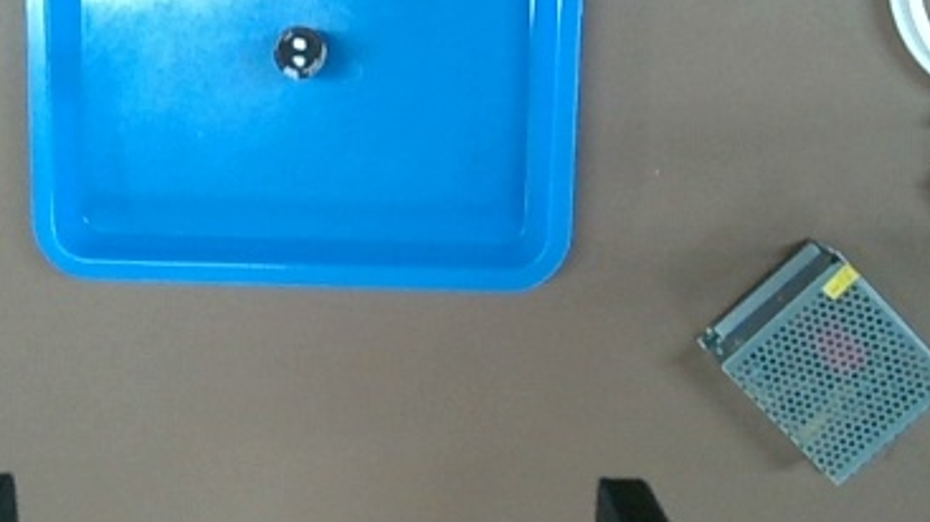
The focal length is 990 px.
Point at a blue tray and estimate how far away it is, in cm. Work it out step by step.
Position in the image: (135, 178)
Edge pixels: (29, 68), (579, 68)
Size in the image = 579 − 29 = 550 px
Physical size ≈ 33.5 cm
Distance from the camera = focal length × physical size / size in the image = 990 × 33.5 / 550 = 60.3 cm
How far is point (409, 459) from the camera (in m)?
0.655
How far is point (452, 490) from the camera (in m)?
0.657
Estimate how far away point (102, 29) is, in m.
0.621
